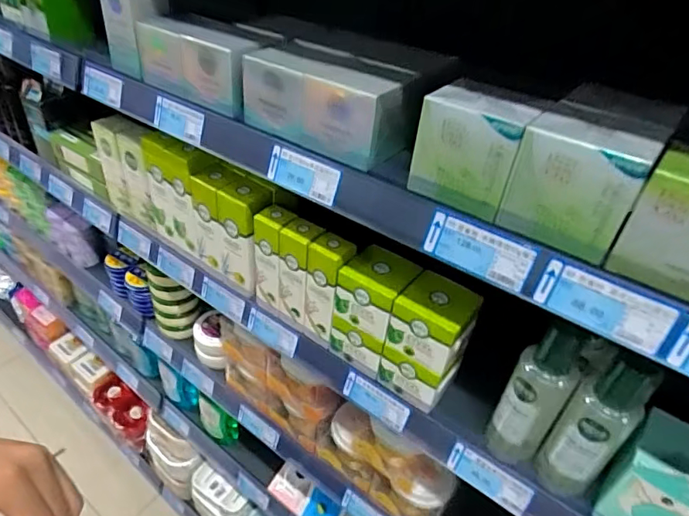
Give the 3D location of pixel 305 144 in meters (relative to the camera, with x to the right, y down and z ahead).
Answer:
(-0.038, -0.108, 0.473)

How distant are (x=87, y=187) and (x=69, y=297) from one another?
0.63 m

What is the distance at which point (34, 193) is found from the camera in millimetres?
1079

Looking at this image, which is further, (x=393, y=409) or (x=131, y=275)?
(x=131, y=275)

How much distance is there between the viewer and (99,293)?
1014 mm

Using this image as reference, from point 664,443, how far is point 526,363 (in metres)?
0.13

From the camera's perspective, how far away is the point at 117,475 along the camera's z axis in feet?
4.88

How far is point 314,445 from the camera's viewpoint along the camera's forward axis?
0.76m

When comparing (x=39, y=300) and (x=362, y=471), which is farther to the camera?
(x=39, y=300)

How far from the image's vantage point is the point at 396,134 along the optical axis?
43.3 cm

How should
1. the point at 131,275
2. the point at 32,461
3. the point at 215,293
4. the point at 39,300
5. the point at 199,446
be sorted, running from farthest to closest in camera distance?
the point at 39,300
the point at 199,446
the point at 131,275
the point at 215,293
the point at 32,461

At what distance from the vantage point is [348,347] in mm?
580

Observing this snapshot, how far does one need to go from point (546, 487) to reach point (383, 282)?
25.1 centimetres

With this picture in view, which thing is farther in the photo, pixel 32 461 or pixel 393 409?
pixel 393 409

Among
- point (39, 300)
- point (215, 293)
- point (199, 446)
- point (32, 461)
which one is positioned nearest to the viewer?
point (32, 461)

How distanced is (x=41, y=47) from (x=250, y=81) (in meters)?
0.43

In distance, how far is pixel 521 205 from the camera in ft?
1.22

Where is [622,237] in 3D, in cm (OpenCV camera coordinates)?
(17.9, -1.3, 34.1)

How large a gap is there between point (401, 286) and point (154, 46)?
1.268ft

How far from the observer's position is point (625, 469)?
0.44 meters

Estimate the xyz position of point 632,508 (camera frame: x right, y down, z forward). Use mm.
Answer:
(245, 215, 450)

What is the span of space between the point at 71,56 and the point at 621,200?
688 mm

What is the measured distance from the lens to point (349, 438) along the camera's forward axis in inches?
27.55
